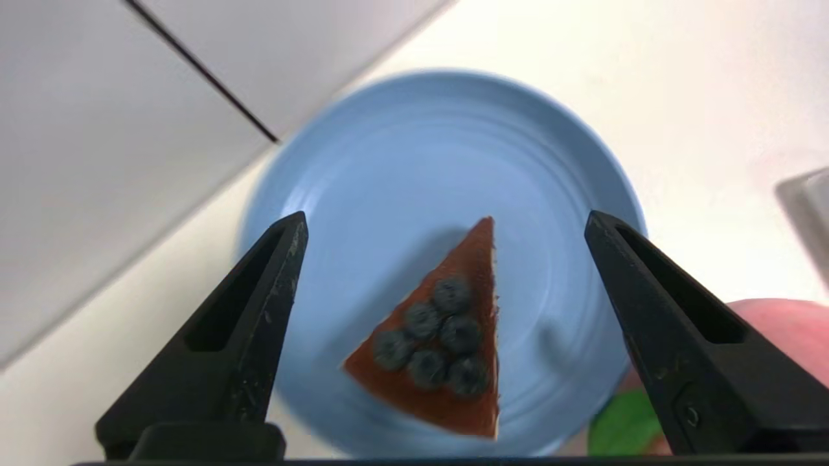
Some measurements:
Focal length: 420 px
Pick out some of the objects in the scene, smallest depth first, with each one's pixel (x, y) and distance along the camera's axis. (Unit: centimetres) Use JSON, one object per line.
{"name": "green object", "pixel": [629, 424], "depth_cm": 16.4}
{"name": "blueberry pie slice", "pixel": [434, 359], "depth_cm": 17.6}
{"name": "gray metal object", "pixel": [804, 199], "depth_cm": 21.0}
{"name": "blue plate", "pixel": [386, 180], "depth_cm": 25.0}

